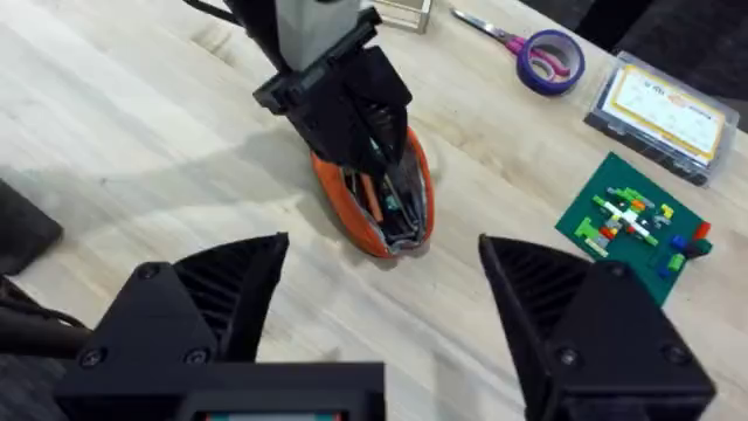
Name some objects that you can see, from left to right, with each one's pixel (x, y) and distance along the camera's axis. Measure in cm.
orange pen: [376, 213]; 50.3 cm
orange pencil case: [388, 216]; 51.4 cm
pink scissors: [514, 43]; 66.8 cm
purple tape roll: [561, 45]; 65.8 cm
green toy brick: [584, 229]; 56.5 cm
green building block baseplate: [621, 214]; 56.1 cm
green toy brick: [676, 262]; 54.5 cm
blue toy brick: [679, 242]; 56.2 cm
clear plastic box: [688, 132]; 60.9 cm

